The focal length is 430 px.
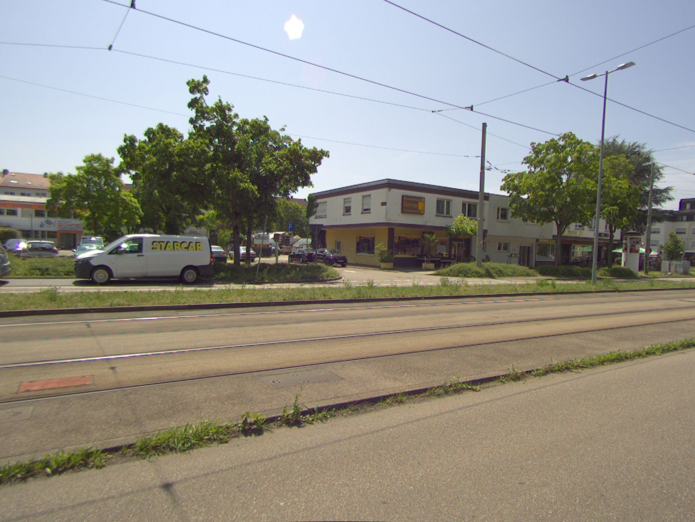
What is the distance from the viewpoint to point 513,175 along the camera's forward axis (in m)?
37.8

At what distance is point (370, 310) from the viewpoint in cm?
1080

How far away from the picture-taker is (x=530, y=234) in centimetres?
4762

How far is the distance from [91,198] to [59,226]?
3882 cm

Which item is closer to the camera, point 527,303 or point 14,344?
point 14,344

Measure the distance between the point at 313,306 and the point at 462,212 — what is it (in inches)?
1225

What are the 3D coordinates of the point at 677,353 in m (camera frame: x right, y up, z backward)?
(5.68, -1.52, -7.43)

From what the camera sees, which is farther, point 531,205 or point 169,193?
point 531,205

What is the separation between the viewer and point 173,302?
33.0ft

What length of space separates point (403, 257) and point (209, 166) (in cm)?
2083

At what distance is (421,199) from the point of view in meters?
36.4

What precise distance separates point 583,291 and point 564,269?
1858 cm

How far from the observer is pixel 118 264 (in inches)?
638

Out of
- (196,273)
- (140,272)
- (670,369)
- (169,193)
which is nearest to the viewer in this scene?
(670,369)

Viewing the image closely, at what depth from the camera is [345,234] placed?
43518 millimetres

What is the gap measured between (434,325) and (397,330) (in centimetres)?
125

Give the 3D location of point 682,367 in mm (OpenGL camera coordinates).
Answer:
(4975, -1518, -6416)

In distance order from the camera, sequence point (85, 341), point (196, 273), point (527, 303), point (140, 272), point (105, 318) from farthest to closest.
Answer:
point (196, 273), point (140, 272), point (527, 303), point (105, 318), point (85, 341)

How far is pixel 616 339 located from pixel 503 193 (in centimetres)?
3623

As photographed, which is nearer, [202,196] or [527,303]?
[527,303]

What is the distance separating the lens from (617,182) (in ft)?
106

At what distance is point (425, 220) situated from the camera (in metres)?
37.0

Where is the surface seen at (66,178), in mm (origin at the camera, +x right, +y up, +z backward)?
(-24666, 6948, -37262)
